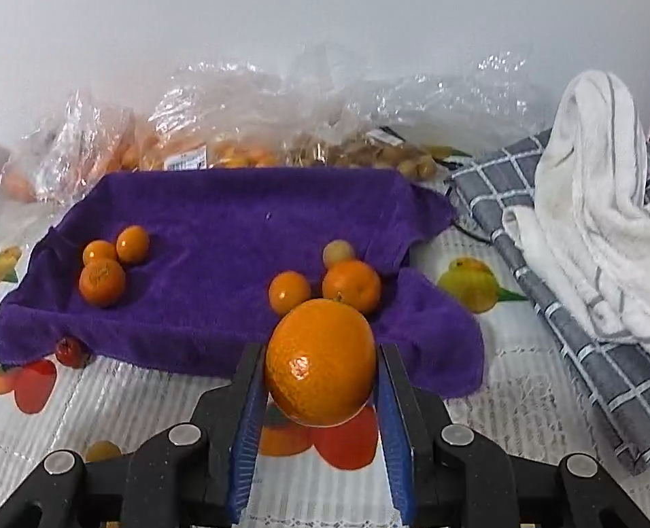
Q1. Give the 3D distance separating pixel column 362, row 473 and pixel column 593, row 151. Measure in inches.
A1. roughly 11.3 inches

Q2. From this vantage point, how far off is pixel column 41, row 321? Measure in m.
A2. It's about 0.273 meters away.

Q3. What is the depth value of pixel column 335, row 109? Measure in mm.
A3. The camera is 426 millimeters from pixel column 335, row 109.

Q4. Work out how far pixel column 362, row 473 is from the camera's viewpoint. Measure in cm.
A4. I'd say 22.4 centimeters.

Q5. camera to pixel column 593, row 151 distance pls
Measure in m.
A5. It's roughly 0.271 meters from the lens.

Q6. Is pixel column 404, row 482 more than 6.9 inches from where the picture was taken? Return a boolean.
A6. False

